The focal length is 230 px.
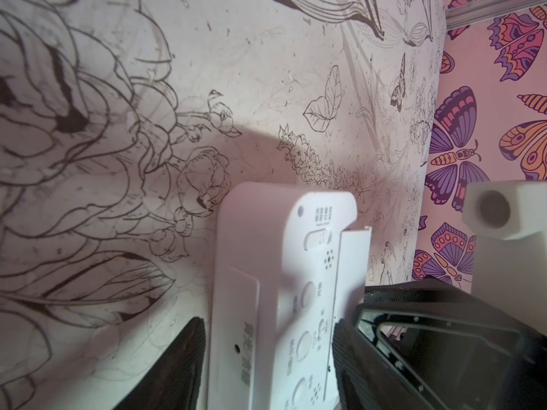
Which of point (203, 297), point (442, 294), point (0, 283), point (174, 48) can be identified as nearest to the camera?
point (0, 283)

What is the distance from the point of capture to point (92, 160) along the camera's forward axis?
3.08 inches

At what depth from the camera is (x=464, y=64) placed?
0.61 metres

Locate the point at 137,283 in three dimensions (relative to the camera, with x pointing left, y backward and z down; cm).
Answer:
(5.6, -9.4, 3.0)

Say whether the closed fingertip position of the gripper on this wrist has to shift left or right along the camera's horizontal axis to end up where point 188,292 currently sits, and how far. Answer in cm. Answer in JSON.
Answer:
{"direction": "left", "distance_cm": 4.1}

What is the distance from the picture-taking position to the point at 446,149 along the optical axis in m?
0.63

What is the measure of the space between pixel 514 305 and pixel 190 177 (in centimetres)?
19.9

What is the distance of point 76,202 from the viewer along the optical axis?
0.251 feet

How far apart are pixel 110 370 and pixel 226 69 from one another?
0.438ft

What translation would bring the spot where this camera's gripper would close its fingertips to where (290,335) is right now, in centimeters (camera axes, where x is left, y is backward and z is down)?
(-0.8, -0.4, 0.3)

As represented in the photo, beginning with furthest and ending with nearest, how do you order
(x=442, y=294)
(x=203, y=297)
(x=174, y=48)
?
(x=442, y=294)
(x=203, y=297)
(x=174, y=48)

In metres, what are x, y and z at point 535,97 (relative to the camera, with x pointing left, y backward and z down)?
(-0.593, -0.526, -0.228)

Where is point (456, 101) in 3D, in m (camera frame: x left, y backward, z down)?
(-0.490, -0.619, -0.260)

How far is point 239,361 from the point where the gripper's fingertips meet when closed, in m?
0.02

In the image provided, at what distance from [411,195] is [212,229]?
0.51 metres

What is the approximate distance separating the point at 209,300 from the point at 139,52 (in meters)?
0.11

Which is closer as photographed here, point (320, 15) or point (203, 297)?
point (203, 297)

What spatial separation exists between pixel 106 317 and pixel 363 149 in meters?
0.26

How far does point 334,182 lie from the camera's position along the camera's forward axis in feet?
0.71

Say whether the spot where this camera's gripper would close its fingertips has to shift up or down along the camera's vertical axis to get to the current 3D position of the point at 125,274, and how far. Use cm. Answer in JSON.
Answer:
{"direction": "up", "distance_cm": 2.3}

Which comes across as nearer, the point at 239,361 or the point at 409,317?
the point at 239,361

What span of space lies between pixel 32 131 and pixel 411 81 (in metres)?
0.48

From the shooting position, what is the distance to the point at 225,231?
0.11 m

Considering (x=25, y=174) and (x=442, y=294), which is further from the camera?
(x=442, y=294)

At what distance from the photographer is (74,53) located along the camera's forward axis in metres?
0.07

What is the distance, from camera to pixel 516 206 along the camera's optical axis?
13.2 cm

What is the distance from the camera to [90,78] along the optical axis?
2.95 inches
